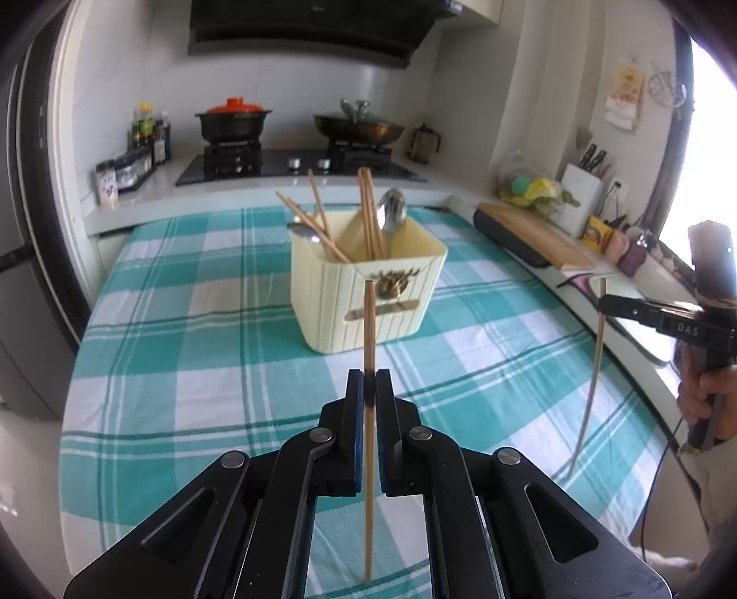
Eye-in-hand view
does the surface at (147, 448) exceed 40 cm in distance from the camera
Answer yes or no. no
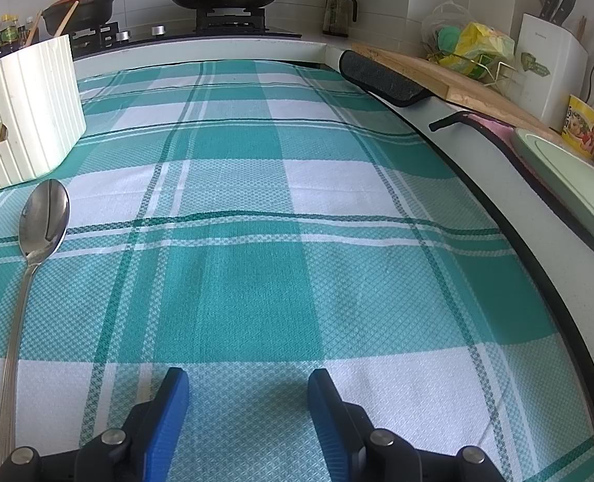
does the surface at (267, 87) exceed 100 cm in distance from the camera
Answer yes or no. no
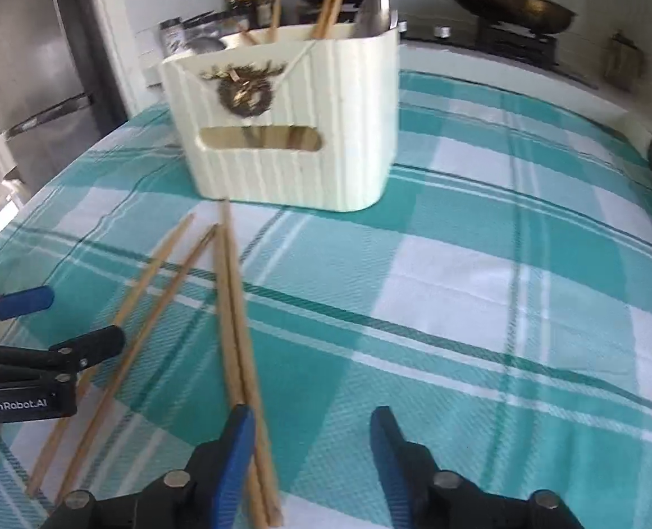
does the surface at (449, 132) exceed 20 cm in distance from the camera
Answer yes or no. yes
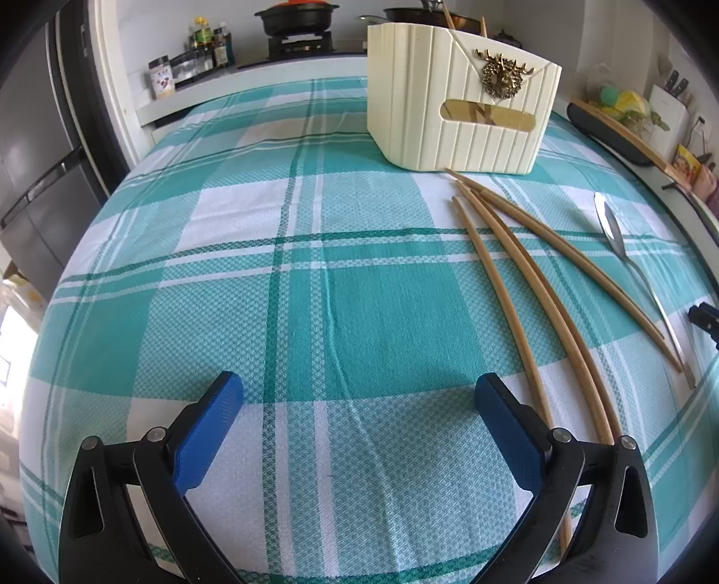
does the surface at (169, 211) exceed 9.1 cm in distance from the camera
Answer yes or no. yes
